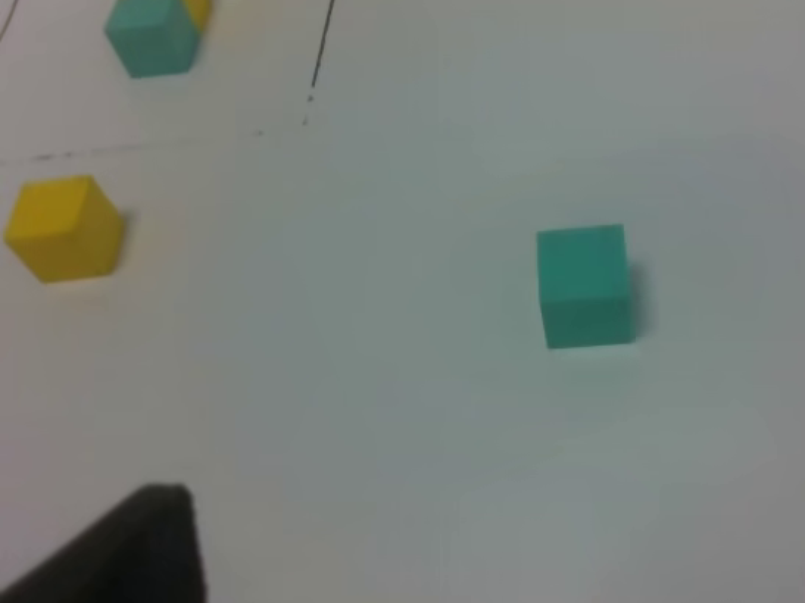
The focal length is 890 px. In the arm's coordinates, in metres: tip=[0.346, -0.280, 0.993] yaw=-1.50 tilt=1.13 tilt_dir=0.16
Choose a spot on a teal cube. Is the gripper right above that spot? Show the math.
Teal cube: pixel (586, 297)
Where the gripper would land: below the picture
Offset right in the picture ≈ 0.021 m
Offset up in the picture ≈ 0.197 m
Picture right, in the arm's axes = (cos(yaw), sin(yaw)) = (cos(-1.50), sin(-1.50)) = (0.071, -0.997)
Picture up, in the arm's axes = (-sin(yaw), cos(yaw)) = (0.997, 0.071)
Move = offset right × picture right + offset up × picture up = 0.021 × (0.071, -0.997) + 0.197 × (0.997, 0.071) = (0.198, -0.007) m
New position = tip + move = (0.346, -0.280) + (0.198, -0.007) = (0.544, -0.287) m
Distance to move = √(0.198² + (-0.007)²) = 0.198 m
Lined up (within 0.02 m)? 0.198 ≥ 0.02, so no
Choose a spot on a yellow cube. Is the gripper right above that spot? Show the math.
Yellow cube: pixel (64, 230)
Where the gripper would land: below the picture
Offset right in the picture ≈ -0.237 m
Offset up in the picture ≈ 0.275 m
Picture right, in the arm's axes = (cos(yaw), sin(yaw)) = (cos(-1.50), sin(-1.50)) = (0.071, -0.997)
Picture up, in the arm's axes = (-sin(yaw), cos(yaw)) = (0.997, 0.071)
Move = offset right × picture right + offset up × picture up = -0.237 × (0.071, -0.997) + 0.275 × (0.997, 0.071) = (0.257, 0.256) m
New position = tip + move = (0.346, -0.280) + (0.257, 0.256) = (0.603, -0.024) m
Distance to move = √(0.257² + 0.256²) = 0.363 m
Lined up (within 0.02 m)? 0.363 ≥ 0.02, so no
